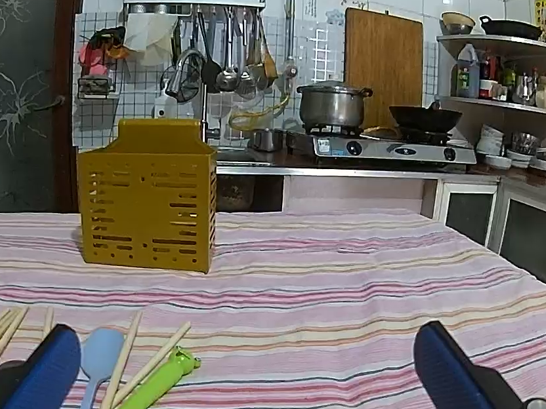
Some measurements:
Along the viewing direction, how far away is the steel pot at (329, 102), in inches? 55.1 in
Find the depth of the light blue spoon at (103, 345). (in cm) 27.7 cm
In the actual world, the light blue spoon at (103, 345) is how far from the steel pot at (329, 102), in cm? 128.6 cm
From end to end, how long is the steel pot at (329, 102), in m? 0.238 m
